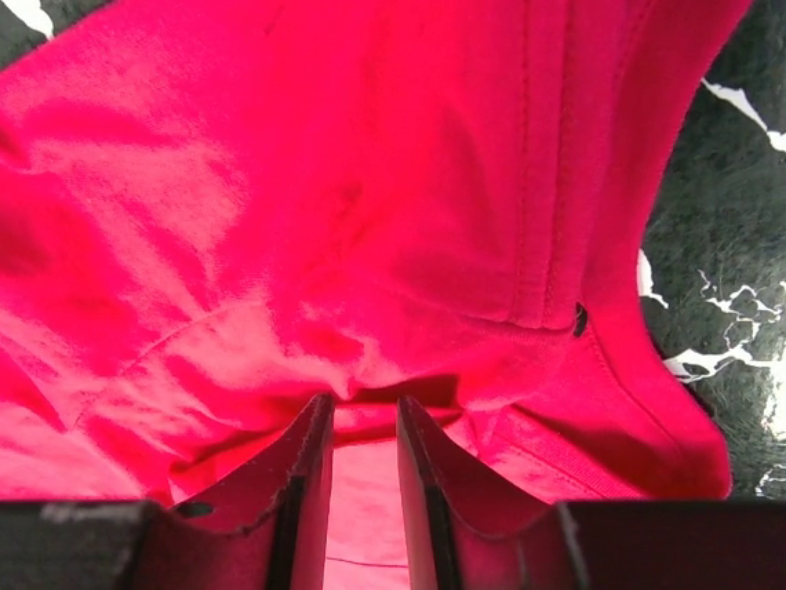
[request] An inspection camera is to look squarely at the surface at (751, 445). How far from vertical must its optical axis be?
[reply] 0°.
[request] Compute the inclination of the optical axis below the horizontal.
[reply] 47°.
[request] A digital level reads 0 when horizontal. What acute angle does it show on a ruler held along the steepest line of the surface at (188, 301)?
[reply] 5°.
